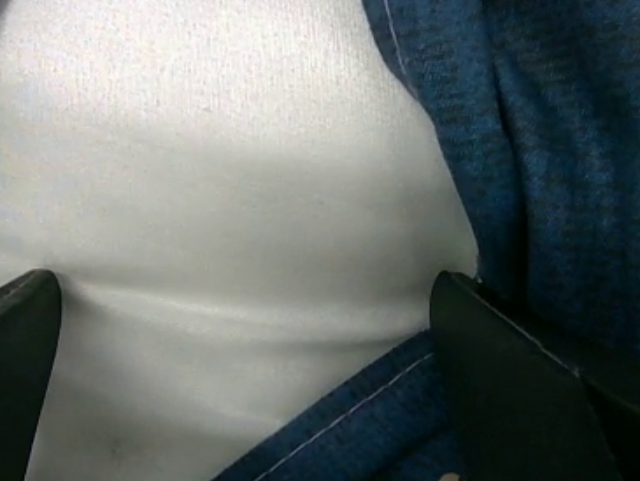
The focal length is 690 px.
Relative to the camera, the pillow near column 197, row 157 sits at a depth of 13.8 cm.
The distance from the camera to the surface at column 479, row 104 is 11.7 cm.
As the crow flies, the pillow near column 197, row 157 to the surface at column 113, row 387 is 5.6 cm.
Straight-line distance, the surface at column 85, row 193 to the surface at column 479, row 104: 8.1 cm.
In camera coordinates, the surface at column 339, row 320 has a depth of 14.8 cm.
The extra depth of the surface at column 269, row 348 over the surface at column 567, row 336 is 4.1 cm.
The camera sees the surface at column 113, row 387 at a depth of 15.2 cm.
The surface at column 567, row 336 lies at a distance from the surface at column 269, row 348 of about 6.3 cm.
